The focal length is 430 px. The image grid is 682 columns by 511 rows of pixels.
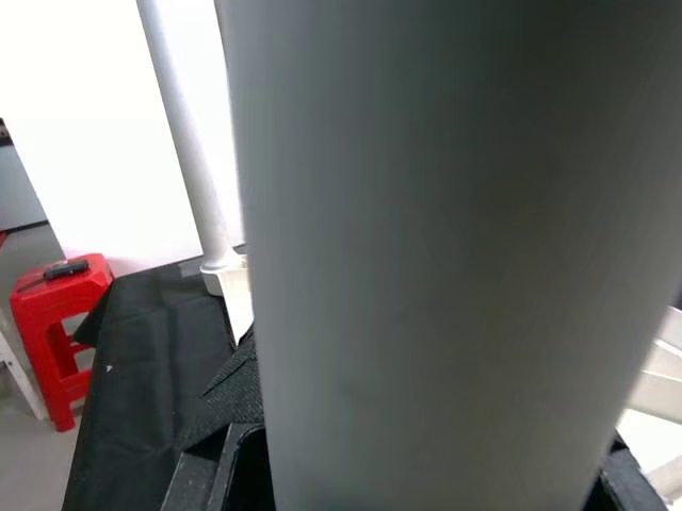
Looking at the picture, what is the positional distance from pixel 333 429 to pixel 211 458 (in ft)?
0.067

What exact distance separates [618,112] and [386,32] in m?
0.022

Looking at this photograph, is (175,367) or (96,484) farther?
(175,367)

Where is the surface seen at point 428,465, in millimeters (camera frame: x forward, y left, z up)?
(56, -12, -28)

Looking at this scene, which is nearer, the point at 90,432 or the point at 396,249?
the point at 396,249

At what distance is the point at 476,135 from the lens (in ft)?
0.127

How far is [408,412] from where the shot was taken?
0.172ft

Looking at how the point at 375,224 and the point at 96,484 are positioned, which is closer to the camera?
the point at 375,224

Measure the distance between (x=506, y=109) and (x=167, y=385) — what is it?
47.9 cm

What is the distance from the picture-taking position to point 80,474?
0.359 meters

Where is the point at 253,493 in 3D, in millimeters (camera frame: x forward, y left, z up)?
(63, 13, -36)

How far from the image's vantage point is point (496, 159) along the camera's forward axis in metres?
0.039

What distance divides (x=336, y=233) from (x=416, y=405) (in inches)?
0.92

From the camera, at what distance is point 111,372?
18.90 inches

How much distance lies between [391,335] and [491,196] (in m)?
0.019

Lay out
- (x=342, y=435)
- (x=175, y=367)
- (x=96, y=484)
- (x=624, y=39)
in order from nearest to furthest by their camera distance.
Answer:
(x=624, y=39), (x=342, y=435), (x=96, y=484), (x=175, y=367)

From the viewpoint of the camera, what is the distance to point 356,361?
0.166 feet

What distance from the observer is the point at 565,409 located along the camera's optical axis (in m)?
0.053

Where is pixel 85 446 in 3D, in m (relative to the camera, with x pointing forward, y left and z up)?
(0.385, 0.226, -0.176)

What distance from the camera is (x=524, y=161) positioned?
0.039 metres

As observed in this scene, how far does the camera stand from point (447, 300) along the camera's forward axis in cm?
4.5

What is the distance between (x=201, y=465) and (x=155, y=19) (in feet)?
1.889

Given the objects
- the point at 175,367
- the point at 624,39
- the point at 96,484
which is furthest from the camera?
the point at 175,367
